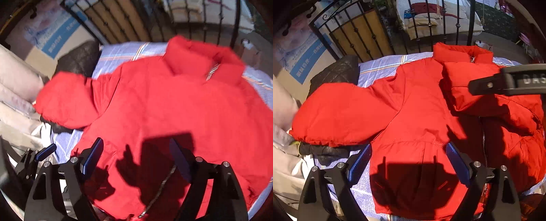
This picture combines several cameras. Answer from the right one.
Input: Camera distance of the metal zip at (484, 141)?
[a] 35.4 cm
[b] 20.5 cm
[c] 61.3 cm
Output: [b] 20.5 cm
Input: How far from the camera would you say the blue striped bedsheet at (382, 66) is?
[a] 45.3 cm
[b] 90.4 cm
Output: [a] 45.3 cm
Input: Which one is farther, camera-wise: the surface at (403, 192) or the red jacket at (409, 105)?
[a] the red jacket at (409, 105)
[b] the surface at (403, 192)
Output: [a] the red jacket at (409, 105)
